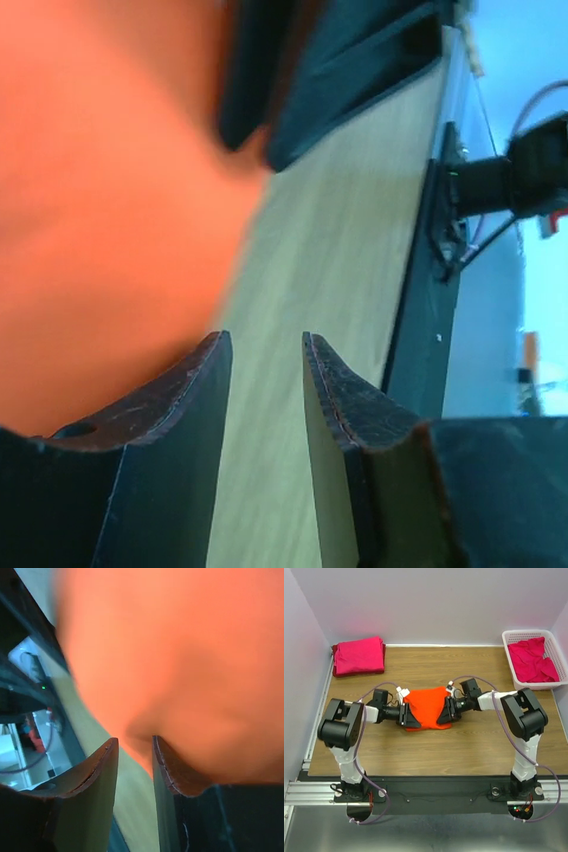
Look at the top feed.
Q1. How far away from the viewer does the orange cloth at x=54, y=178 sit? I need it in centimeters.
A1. 13.6 cm

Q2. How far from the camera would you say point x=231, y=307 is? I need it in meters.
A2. 0.201 m

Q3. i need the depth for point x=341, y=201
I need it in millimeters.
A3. 294 mm

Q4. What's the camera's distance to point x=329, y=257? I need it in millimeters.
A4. 279 mm

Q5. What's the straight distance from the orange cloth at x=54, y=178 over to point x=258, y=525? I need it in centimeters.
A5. 16.9 cm

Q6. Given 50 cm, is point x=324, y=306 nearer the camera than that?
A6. Yes

